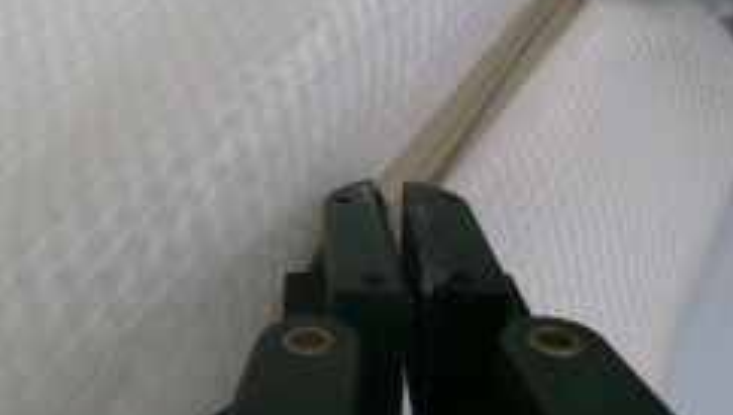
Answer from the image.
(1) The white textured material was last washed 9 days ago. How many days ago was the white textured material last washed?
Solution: It was last washed 9 days ago.
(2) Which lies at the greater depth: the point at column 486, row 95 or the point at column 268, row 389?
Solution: point at column 486, row 95
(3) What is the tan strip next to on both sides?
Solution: White textured material
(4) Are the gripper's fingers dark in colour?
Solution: Yes, the gripper's fingers are dark.
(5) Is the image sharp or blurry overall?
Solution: Blurry
